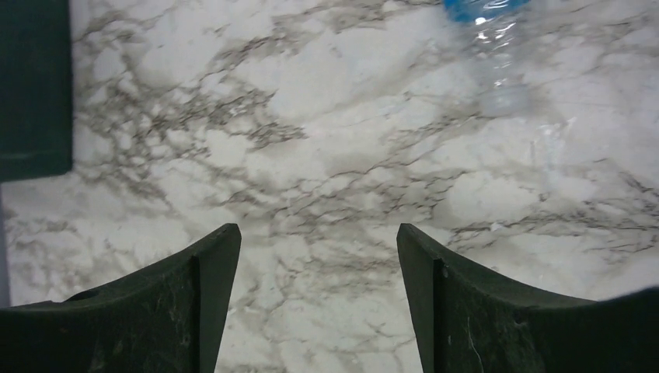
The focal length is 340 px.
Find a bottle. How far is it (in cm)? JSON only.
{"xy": [490, 19], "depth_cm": 26.3}
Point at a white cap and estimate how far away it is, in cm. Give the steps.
Location: (502, 101)
Edges: (502, 87), (507, 115)
Size in the image = √((507 - 502)² + (115 - 87)²) = 28 px
Physical size ≈ 2.2 cm
Depth = focal length · physical size / size in the image = 340 · 2.2 / 28 = 26.7 cm
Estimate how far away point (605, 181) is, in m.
0.248
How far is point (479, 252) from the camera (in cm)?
28.7
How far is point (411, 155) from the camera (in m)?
0.298
